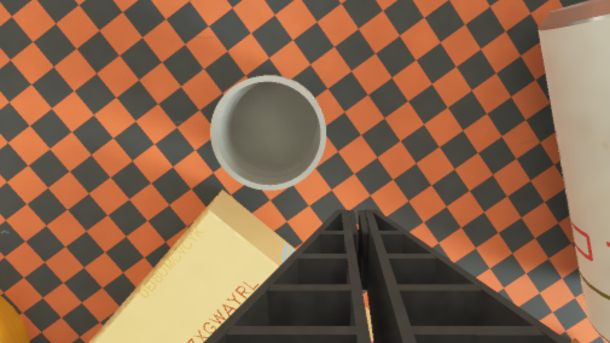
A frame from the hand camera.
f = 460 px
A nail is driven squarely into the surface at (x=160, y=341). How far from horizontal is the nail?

90 deg

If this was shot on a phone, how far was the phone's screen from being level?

13 deg

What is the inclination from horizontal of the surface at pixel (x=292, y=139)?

0 deg

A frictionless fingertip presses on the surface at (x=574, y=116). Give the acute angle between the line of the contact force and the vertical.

82 deg

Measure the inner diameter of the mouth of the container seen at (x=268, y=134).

1.4 inches

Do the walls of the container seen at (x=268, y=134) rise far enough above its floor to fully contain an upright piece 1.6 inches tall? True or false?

false

